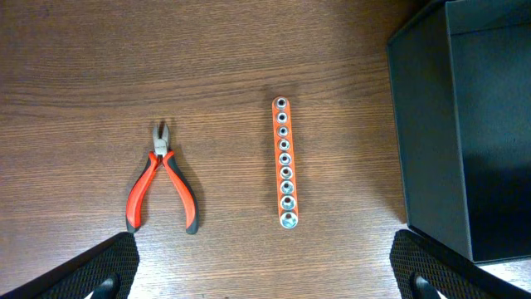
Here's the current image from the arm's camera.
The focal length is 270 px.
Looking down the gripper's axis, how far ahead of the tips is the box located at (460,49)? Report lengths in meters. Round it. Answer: Approx. 0.20 meters
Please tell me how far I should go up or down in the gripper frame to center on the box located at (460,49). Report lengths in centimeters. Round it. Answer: Up: 5 centimeters
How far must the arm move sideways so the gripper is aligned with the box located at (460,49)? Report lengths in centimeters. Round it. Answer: Right: 18 centimeters
